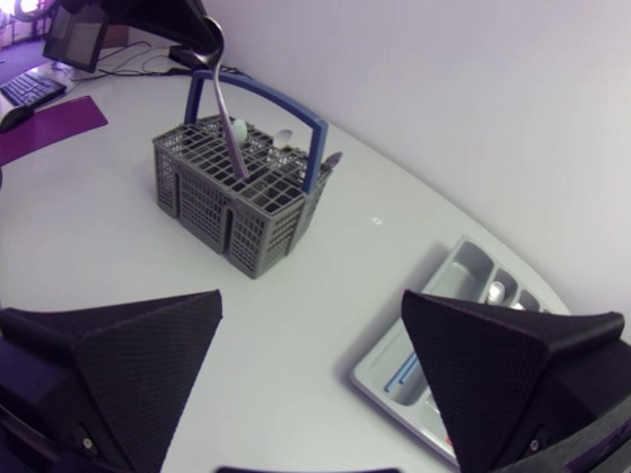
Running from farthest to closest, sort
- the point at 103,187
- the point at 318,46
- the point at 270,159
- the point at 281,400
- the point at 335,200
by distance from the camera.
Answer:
1. the point at 318,46
2. the point at 335,200
3. the point at 103,187
4. the point at 270,159
5. the point at 281,400

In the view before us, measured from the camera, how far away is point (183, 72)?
2.844ft

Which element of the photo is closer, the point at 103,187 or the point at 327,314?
the point at 327,314

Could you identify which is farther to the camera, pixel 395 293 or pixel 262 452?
pixel 395 293

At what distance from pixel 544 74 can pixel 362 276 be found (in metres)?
0.583

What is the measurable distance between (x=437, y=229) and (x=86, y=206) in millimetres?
669

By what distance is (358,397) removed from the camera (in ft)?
1.023

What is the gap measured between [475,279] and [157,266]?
1.754 ft

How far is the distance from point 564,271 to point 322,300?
65.3 centimetres

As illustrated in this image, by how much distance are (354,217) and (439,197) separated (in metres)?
0.293

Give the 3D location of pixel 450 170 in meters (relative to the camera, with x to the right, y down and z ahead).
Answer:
(0.338, -0.164, 0.684)

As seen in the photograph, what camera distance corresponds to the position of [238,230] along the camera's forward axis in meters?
0.351

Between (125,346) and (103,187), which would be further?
(103,187)

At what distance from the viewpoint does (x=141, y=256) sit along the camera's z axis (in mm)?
358

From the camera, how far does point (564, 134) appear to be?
1.496ft

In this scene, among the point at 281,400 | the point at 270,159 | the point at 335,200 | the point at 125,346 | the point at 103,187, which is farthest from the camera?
the point at 335,200

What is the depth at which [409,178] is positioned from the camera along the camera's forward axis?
72.8 centimetres

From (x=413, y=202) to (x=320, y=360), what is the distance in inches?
17.34

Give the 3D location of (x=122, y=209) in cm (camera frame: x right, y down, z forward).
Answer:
(-30.3, -3.9, 40.0)

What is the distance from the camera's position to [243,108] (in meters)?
0.759

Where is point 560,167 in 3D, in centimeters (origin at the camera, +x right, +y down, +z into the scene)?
(55.5, -14.7, 49.4)

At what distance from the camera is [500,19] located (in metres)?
0.427

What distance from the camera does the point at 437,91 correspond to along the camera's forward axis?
24.13 inches
